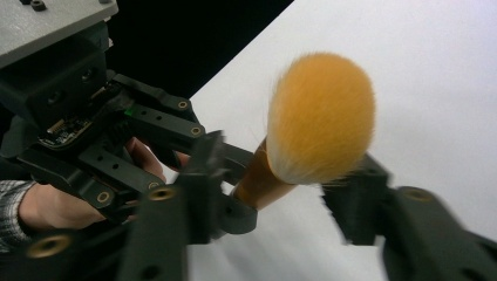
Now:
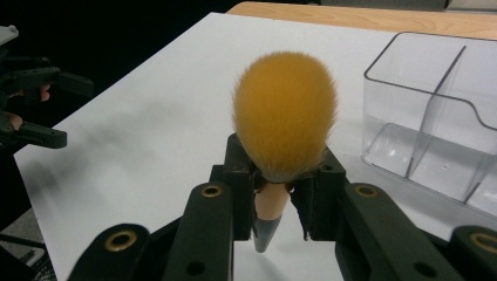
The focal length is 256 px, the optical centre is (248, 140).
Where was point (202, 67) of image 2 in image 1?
[321, 43]
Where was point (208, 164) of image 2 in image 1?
hidden
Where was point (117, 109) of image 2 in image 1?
[225, 101]
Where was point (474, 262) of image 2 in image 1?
on the gripper
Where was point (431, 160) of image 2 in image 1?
out of view
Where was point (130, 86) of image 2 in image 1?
[236, 74]
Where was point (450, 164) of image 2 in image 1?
out of view
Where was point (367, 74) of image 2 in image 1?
out of view
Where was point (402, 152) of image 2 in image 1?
out of view
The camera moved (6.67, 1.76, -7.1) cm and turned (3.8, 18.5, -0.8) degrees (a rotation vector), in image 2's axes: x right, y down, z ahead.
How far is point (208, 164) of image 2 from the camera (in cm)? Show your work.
Same point in image 1: hidden, so can't triangulate
Estimated depth ≈ 30.5 cm
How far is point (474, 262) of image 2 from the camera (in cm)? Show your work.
Same point in image 1: it moves with the camera, so can't triangulate
Estimated depth ≈ 5.0 cm
